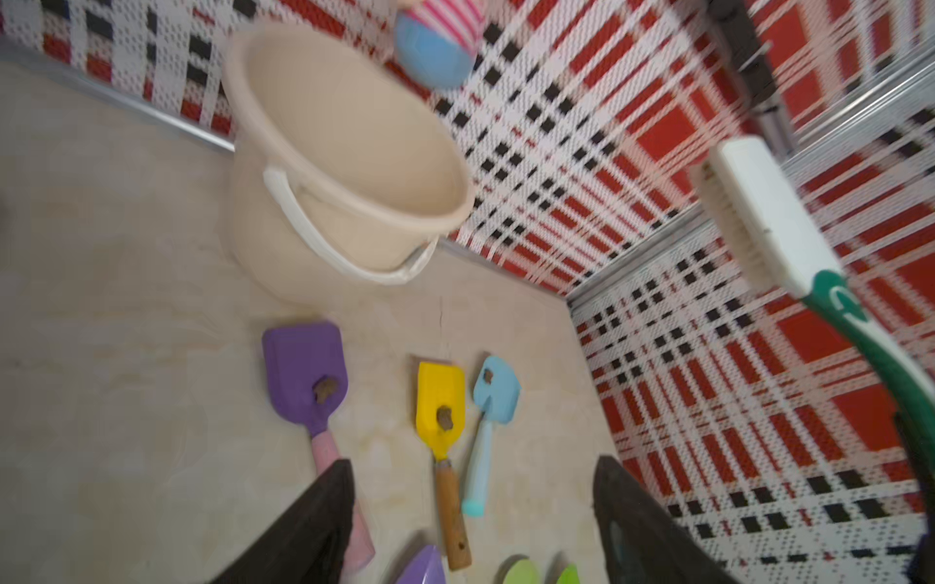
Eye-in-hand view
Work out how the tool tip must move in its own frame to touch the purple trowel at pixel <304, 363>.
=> Shift 16.2 cm left, 11.5 cm down and 19.0 cm forward.
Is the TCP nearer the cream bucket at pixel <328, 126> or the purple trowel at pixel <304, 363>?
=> Go with the purple trowel.
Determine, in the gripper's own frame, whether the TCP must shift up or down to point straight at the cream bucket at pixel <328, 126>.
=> In gripper coordinates, pointing straight at the cream bucket at pixel <328, 126> requires the gripper to move up.
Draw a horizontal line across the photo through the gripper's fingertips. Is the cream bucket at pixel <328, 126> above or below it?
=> In the photo, the cream bucket at pixel <328, 126> is above the gripper's fingertips.
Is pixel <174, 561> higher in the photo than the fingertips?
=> No.
